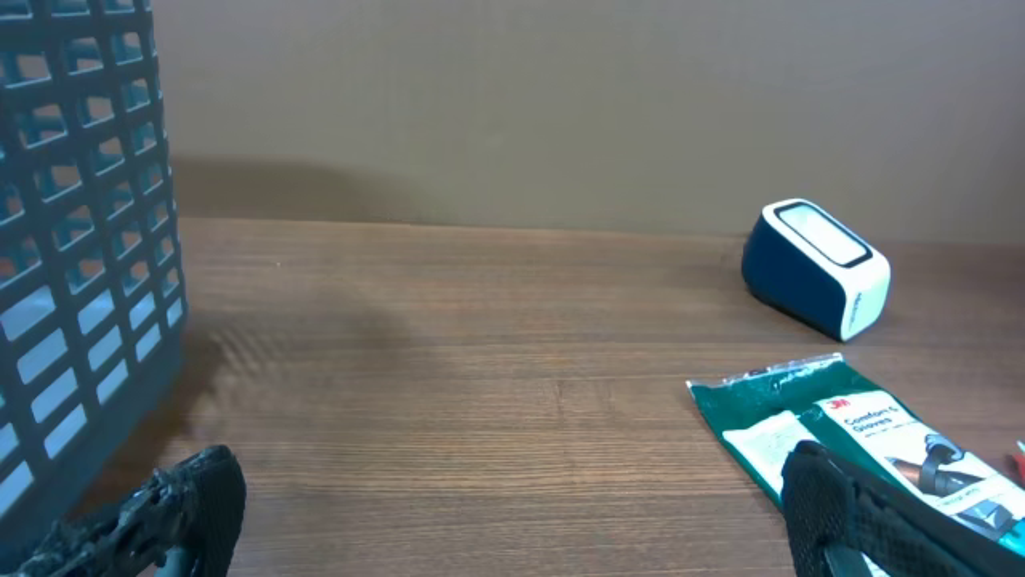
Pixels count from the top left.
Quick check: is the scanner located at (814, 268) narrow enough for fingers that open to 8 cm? No.
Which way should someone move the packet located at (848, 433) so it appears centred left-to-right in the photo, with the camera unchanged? left
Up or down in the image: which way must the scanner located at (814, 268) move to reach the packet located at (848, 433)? down
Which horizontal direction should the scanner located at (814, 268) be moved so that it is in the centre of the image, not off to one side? left
